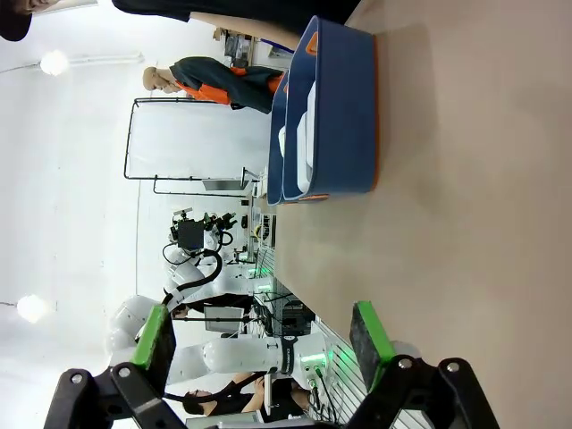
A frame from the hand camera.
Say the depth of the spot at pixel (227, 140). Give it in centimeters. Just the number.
374.2
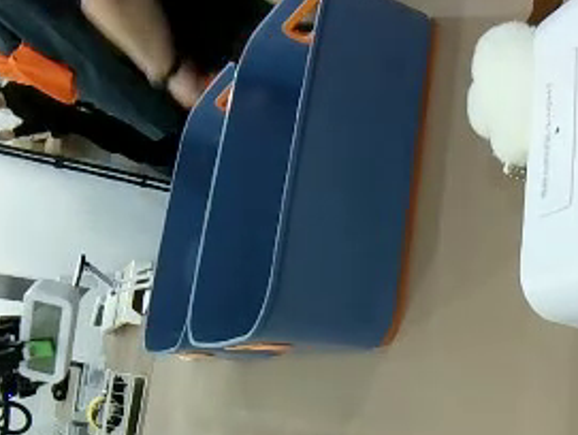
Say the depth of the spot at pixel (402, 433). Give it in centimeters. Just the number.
46.9
